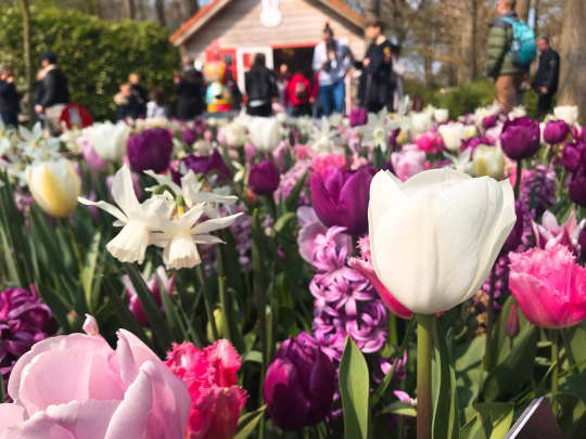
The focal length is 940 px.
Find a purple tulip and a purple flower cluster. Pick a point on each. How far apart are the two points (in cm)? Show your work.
Purple tulip: at (298, 384), depth ≈ 65.9 cm
Purple flower cluster: at (344, 301), depth ≈ 75.2 cm
Difference in the image plane ≈ 6.2 cm
Depth difference = 75.2 - 65.9 = 9.3 cm
Total distance = √(difference in the image plane² + depth difference²) = √(6.2² + 9.3²) = 11.2 cm
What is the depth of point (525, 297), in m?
0.717
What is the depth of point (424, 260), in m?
0.550
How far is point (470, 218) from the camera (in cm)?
54.2
